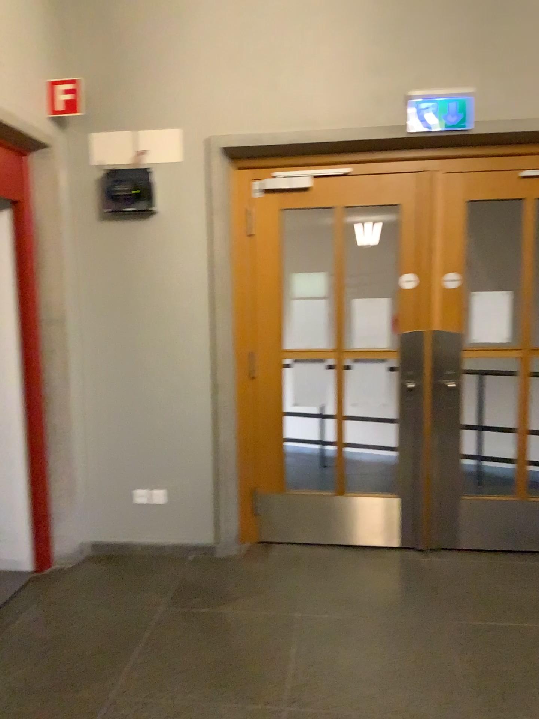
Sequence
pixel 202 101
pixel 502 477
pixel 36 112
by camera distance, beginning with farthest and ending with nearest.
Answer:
pixel 502 477
pixel 202 101
pixel 36 112

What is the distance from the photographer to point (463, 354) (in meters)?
3.53

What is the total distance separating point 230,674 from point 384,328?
202 centimetres

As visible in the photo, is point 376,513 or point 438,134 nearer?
point 438,134

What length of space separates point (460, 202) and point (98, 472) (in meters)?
2.70

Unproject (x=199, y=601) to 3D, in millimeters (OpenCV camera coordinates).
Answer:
(-352, 1272, 3051)

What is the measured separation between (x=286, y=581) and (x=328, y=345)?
4.50ft

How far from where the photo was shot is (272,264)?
11.8 feet

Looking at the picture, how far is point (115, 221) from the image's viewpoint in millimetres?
3523

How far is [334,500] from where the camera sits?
3676 mm

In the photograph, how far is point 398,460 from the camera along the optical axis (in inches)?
143

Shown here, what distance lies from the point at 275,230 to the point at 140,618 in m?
2.23

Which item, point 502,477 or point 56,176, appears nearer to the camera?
point 56,176

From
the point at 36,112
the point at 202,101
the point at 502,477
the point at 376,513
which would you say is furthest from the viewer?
the point at 502,477

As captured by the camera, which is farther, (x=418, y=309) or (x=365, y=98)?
(x=418, y=309)

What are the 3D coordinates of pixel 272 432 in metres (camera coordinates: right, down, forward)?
(0.02, 0.50, 3.69)

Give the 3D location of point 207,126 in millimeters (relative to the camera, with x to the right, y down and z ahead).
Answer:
(-346, -1285, 3414)

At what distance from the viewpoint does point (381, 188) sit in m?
3.47

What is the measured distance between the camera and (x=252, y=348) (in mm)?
3660

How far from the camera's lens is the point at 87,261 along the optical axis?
3.57 metres

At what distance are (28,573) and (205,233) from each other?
2.21 m

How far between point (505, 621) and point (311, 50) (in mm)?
3102

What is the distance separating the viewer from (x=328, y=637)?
2.70 meters
